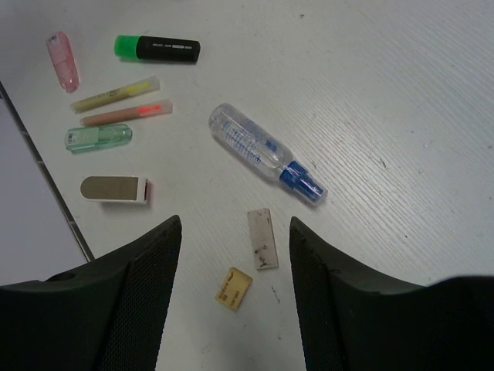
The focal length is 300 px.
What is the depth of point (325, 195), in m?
0.265
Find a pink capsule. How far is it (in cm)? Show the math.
Position in the image: (62, 60)
Opposite edges: (53, 65), (74, 59)
Apparent span = sqrt((74 - 53)^2 + (65 - 59)^2) = 22 px
Real span: about 2.7 cm
Depth = focal length * real span / apparent span = 300 * 2.7 / 22 = 36.8 cm
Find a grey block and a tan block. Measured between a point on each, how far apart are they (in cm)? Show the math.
Grey block: pixel (262, 238), depth: about 27.9 cm
Tan block: pixel (234, 288), depth: about 27.7 cm
Gap across the image: about 5.2 cm
Depth gap = 27.9 - 27.7 = 0.2 cm
Straight-line distance = sqrt(gap across the image^2 + depth gap^2) = sqrt(5.2^2 + 0.2^2) = 5.2 cm
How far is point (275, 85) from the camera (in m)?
0.312
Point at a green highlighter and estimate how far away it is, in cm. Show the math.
Position in the image: (158, 49)
Opposite edges: (156, 59), (158, 37)
Apparent span = sqrt((158 - 156)^2 + (59 - 37)^2) = 22 px
Real span: about 2.5 cm
Depth = focal length * real span / apparent span = 300 * 2.5 / 22 = 34.1 cm
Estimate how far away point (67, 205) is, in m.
0.355
